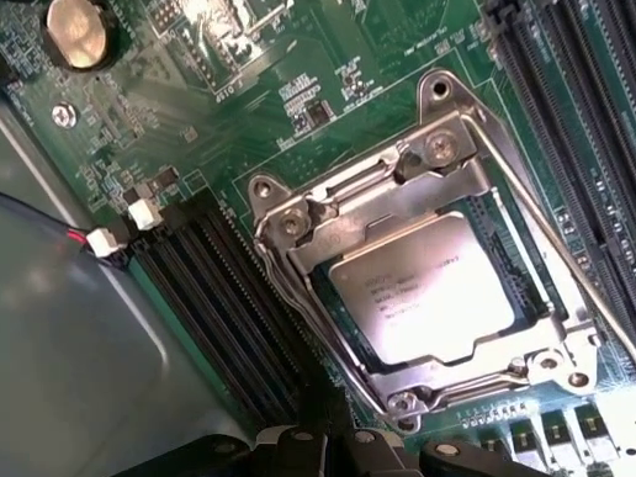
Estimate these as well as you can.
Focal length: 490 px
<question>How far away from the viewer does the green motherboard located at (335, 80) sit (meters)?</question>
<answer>Approximately 0.129 meters.</answer>
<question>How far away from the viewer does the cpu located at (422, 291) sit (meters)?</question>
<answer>Approximately 0.138 meters.</answer>
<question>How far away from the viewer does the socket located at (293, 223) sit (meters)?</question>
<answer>Approximately 0.144 meters.</answer>
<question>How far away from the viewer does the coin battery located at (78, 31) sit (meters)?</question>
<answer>Approximately 0.138 meters.</answer>
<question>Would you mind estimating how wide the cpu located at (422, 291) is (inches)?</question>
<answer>Roughly 1.7 inches.</answer>
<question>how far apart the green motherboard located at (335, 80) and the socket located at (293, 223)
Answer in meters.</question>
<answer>Looks like 0.041 meters.</answer>
